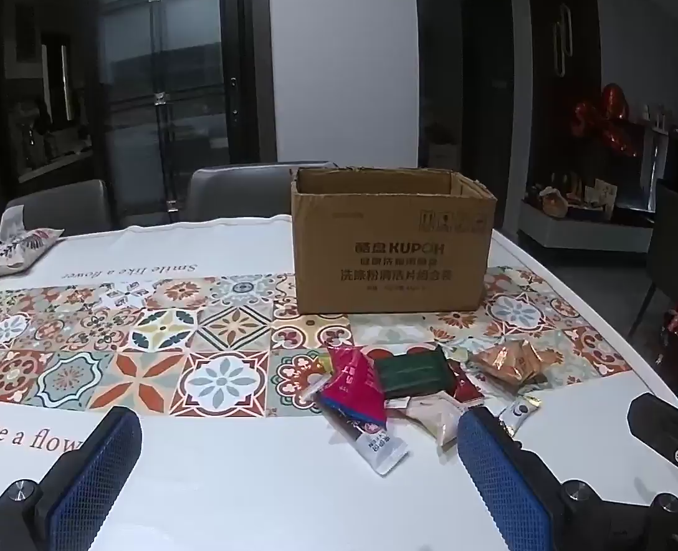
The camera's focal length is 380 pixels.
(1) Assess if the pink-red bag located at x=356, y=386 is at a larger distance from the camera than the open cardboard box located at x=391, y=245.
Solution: no
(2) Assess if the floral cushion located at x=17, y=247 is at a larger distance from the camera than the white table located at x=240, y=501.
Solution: yes
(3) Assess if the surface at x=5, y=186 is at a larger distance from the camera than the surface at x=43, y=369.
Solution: yes
